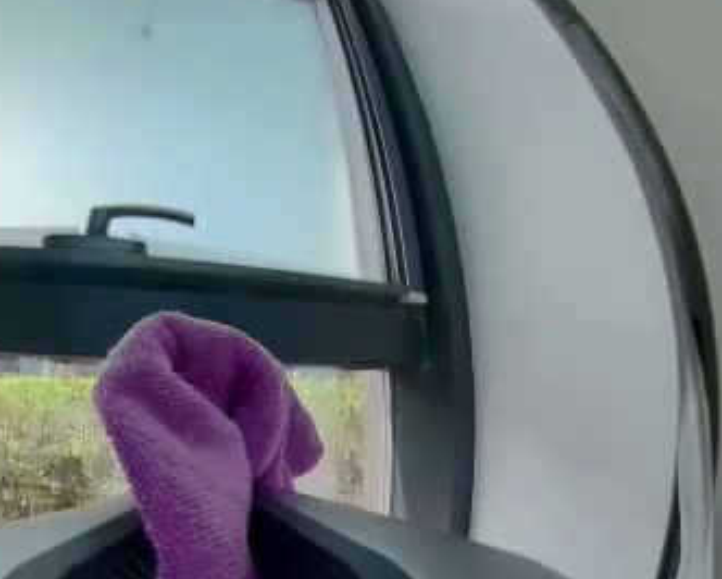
<question>What's the z-distance of the cloth at [198, 456] from the camera?</question>
<answer>2.4 inches.</answer>
<question>Between the spot at pixel [470, 462] and the spot at pixel [388, 377], what's closest to the camera?</question>
<answer>The spot at pixel [470, 462].</answer>
<question>Is the spot at pixel [38, 140] less than 4.5 inches away from where the picture was taken? Answer yes or no.</question>
<answer>No.</answer>
<question>Compare the spot at pixel [155, 257] with the spot at pixel [279, 33]: which one is closer to the camera?</question>
<answer>The spot at pixel [155, 257].</answer>
<question>In this image, which is closer: the spot at pixel [468, 432] or the spot at pixel [357, 238]?</question>
<answer>The spot at pixel [468, 432].</answer>
<question>How far apart, point to point, are the spot at pixel [470, 462] and the cloth at [198, 456]?</question>
<answer>18.4 inches.</answer>
<question>need distance the spot at pixel [388, 377] to the spot at pixel [279, 33]</question>
<answer>27.7 inches.</answer>
